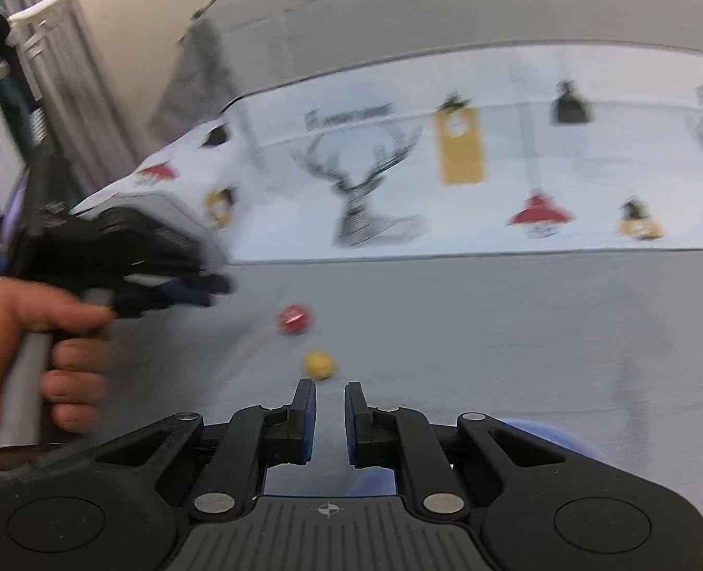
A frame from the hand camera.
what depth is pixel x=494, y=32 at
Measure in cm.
About 42.6 centimetres
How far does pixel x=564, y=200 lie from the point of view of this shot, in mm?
About 444 millimetres
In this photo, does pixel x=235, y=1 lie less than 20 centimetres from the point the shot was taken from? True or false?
False
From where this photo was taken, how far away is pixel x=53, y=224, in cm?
About 17.4 centimetres
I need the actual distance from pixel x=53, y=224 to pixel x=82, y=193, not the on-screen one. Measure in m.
About 0.733 metres
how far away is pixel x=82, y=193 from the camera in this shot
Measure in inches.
About 28.6 inches
